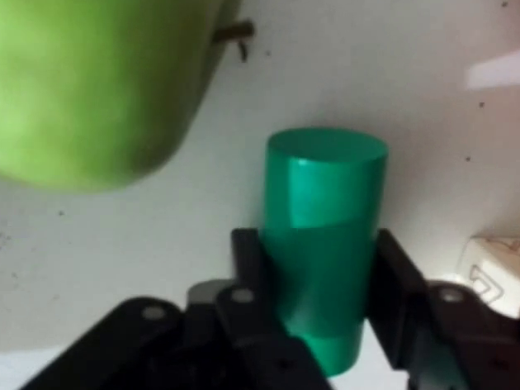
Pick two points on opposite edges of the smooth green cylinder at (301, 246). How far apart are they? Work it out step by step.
Real size ≈ 2.7 cm
Opposite edges: (261, 241), (372, 257)
Size in the image = √((372 − 261)² + (257 − 241)²) = 112 px
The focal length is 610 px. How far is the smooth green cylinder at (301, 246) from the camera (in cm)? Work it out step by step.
Distance = focal length × real size / size in the image = 610 × 2.7 / 112 = 14.7 cm
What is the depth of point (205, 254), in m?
0.179
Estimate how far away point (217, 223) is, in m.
0.175
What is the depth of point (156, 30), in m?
0.104
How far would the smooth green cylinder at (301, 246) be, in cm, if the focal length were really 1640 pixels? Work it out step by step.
Distance = focal length × real size / size in the image = 1640 × 2.7 / 112 = 39.5 cm
